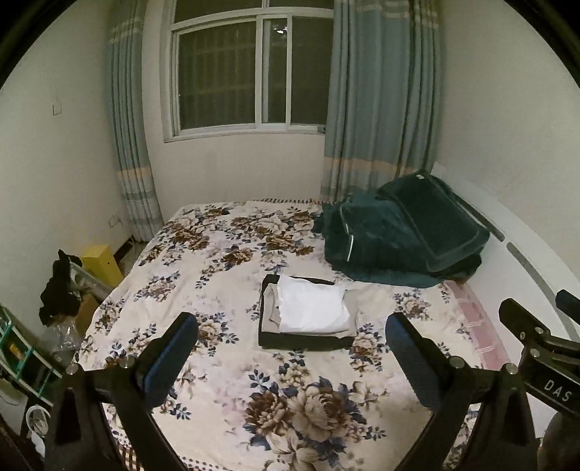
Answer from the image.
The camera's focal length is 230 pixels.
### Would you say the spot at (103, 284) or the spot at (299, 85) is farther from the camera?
The spot at (299, 85) is farther.

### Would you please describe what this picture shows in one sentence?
Two dark robot arms reach over a flower-patterned sheet with a dark-edged open container of pale cloth on it, in a room with curtains, a window and a dark green bundle of fabric.

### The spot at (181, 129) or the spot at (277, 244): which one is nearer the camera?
The nearer one is the spot at (277, 244).

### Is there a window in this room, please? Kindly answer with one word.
Yes

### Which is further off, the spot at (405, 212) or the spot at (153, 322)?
That's the spot at (405, 212).

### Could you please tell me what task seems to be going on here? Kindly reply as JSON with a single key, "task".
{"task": "handling folded cloth in an open container"}

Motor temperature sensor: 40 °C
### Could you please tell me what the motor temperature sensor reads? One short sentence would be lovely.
The motor temperature sensor reads 40 °C.

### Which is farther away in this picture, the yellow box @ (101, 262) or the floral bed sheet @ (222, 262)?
The yellow box sits farther back.

